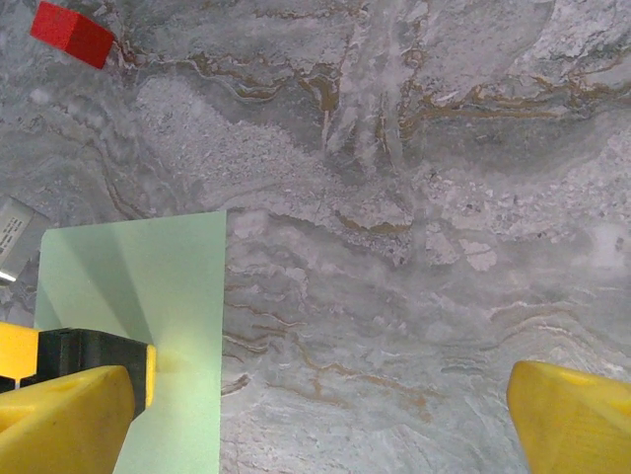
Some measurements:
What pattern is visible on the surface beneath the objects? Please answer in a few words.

Grey marbling with brownish veins

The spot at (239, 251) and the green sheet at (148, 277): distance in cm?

Roughly 7.7 cm.

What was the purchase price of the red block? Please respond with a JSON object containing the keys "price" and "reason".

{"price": null, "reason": "The price of the red block cannot be determined from the photo."}

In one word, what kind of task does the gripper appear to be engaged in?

Manipulation

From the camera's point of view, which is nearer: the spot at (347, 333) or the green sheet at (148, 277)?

The spot at (347, 333).

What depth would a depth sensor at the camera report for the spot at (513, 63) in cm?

Roughly 17.1 cm.

